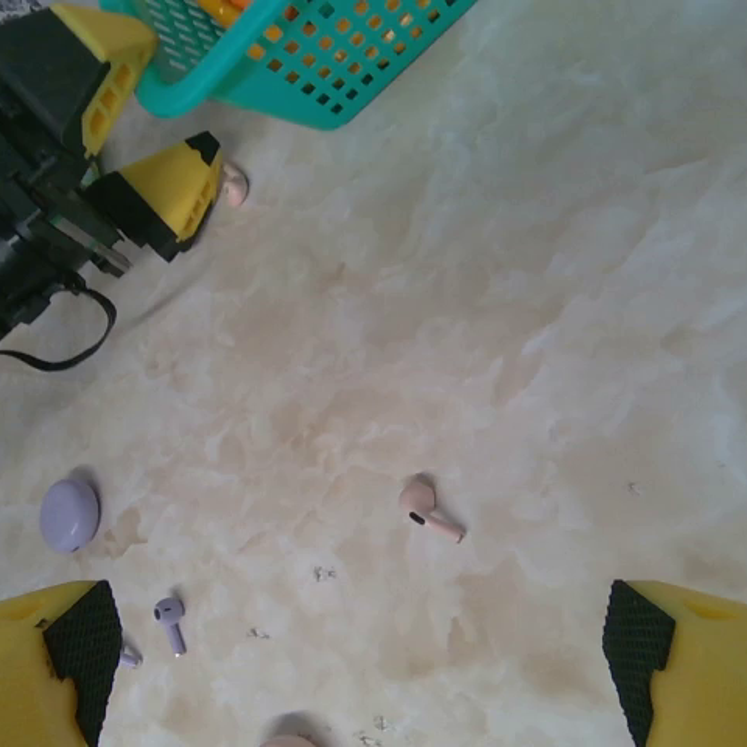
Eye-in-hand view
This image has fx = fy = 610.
**Question:** If I want the jaws centered on the purple earbud at (167, 610) vertically in the wrist view, how far up or down do I go? No need to be exact. Tell me briefly.
**Answer:** Just 194 millimetres down.

**Question:** how much further forward from the jaw tips to the basket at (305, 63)
No need to be exact. Tell me briefly.
**Answer:** 237 millimetres from the fingertips.

**Question:** Along the gripper's pointing direction, would the purple earbud at (167, 610) lie beyond a 100 millimetres advance?
**Answer:** Yes.

**Question:** How far do I need to slide sideways to line up with the pale pink earbud at (416, 498)? No need to be exact. Tell me briefly.
**Answer:** Estimate: 25 millimetres right.

